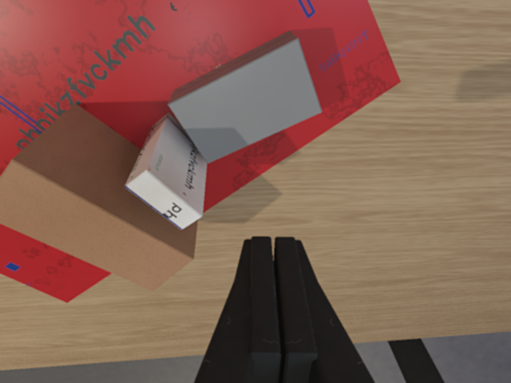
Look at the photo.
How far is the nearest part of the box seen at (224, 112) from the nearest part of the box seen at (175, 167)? 0.005 m.
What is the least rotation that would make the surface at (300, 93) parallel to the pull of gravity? 90°.
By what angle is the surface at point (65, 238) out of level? 0°.
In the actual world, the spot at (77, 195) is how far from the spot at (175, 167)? 0.059 m.
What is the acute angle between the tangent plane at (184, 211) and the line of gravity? 90°.
